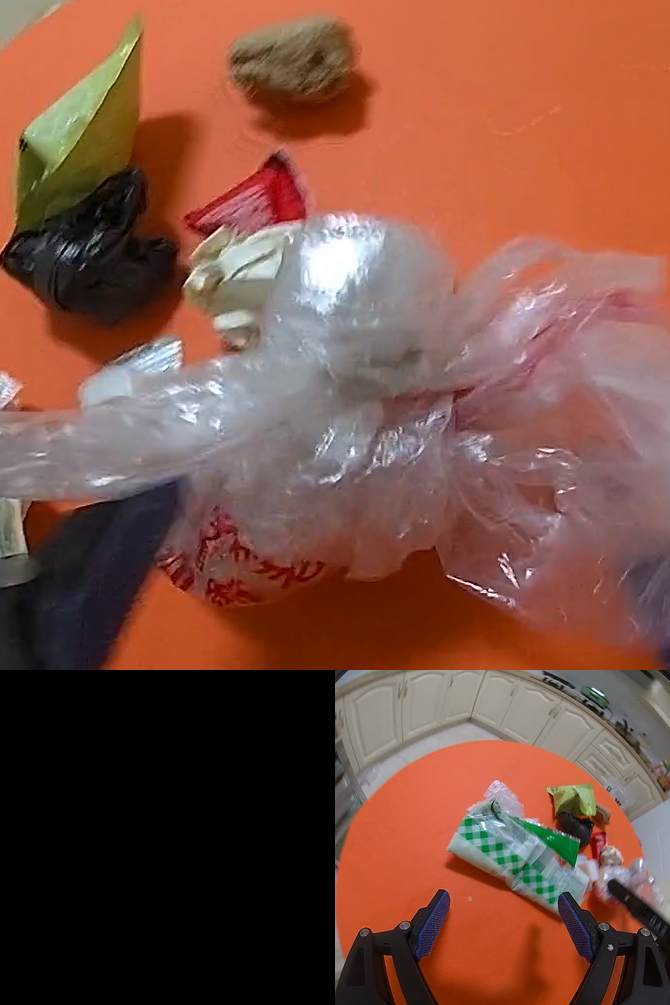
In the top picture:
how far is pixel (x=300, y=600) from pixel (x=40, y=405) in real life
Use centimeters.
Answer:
10.0
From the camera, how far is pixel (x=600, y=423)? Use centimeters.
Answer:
7.6
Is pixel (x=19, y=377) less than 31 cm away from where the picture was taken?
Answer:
yes
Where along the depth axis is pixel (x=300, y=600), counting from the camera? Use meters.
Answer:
0.132
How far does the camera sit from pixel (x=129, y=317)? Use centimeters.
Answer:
17.2
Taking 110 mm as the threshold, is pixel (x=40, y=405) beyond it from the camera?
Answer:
yes
